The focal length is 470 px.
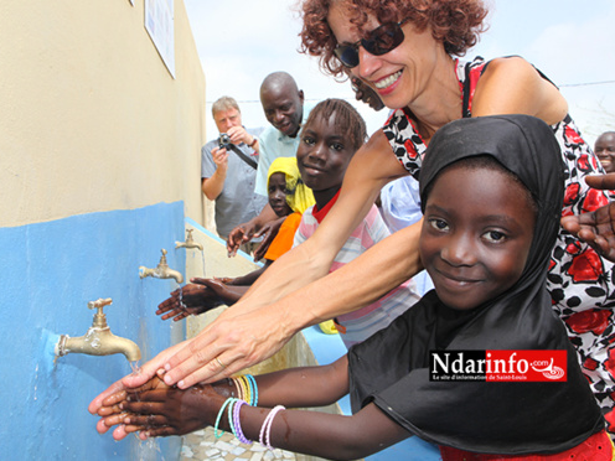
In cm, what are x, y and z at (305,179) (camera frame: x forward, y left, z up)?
(248, 1, 27)

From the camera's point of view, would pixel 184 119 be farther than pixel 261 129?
No

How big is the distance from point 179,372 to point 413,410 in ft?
1.87

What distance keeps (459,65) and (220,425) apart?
4.26ft

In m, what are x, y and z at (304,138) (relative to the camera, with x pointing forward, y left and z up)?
(2.51, 0.02, 0.49)

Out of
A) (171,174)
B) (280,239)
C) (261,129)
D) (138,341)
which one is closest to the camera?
(138,341)

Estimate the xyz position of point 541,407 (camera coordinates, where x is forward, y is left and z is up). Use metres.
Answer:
(1.08, -0.53, -0.40)

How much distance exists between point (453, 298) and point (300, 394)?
19.5 inches

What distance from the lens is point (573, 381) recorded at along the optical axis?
1.10 metres

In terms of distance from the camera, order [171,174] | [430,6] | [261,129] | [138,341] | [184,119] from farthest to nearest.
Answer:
[261,129]
[184,119]
[171,174]
[138,341]
[430,6]

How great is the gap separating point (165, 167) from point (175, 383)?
245cm

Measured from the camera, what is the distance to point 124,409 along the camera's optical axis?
115cm

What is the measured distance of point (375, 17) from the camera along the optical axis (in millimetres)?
1497

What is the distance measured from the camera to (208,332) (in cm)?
127

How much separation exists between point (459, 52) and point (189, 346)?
4.29 feet

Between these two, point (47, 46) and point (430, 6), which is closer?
point (47, 46)

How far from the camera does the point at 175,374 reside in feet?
3.85

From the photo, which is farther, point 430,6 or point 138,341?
point 138,341

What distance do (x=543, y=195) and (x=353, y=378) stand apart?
646 millimetres

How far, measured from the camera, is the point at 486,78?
1.38m

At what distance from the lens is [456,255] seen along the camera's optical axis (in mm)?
1057

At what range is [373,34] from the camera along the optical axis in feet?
4.92

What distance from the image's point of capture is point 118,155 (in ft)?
6.14
